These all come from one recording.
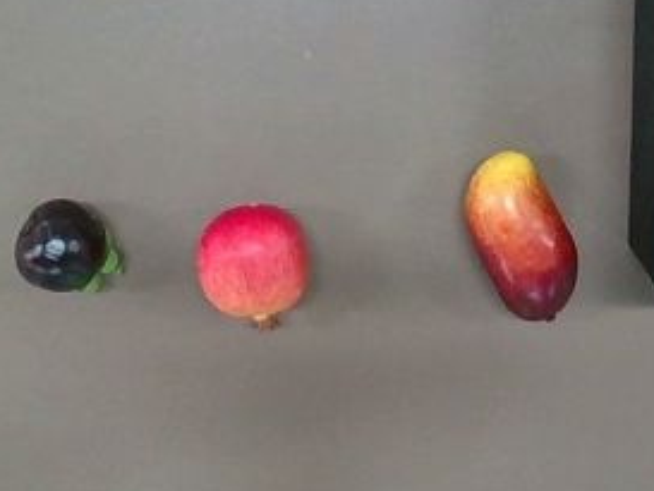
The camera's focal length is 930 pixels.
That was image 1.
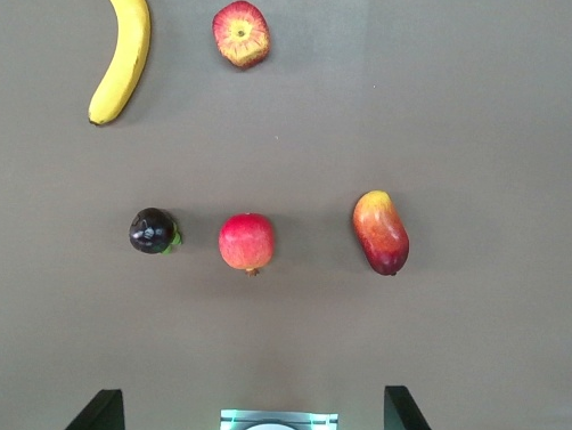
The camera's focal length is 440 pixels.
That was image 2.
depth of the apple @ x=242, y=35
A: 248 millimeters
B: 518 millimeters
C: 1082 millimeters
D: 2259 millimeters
B
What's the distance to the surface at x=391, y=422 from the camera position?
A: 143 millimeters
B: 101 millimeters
A
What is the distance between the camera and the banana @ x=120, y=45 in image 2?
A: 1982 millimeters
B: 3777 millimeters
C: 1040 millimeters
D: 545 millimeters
D
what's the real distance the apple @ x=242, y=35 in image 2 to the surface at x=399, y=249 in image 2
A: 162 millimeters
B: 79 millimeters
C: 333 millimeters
C
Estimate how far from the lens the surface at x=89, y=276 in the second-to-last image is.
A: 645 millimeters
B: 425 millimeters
A
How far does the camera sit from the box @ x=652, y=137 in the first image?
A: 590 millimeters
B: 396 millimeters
A
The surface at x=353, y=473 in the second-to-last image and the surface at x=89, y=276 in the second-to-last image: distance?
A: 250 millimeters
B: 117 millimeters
A
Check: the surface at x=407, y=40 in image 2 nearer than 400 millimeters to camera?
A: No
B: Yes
A
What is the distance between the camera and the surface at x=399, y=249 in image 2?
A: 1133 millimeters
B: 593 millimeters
B
